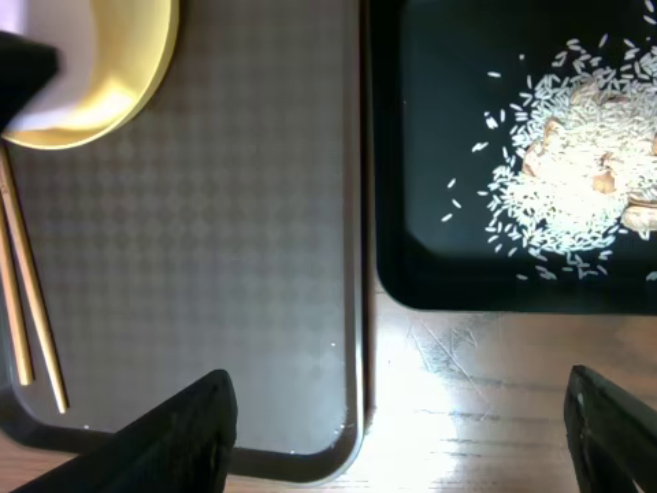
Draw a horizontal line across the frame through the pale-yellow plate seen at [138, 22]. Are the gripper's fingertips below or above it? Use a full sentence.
In the frame, the gripper's fingertips are below the pale-yellow plate seen at [138, 22].
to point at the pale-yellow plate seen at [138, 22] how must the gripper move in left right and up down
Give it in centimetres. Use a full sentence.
Lining the jaws up with the pale-yellow plate requires a translation of 15.9 cm left and 8.3 cm up.
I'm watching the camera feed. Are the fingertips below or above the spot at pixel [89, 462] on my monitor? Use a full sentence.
In the image, the fingertips are above the spot at pixel [89, 462].
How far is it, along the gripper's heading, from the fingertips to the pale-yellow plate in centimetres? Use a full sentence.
Moving straight along its axis, the tool tip reaches the level of the pale-yellow plate after 23.4 cm.
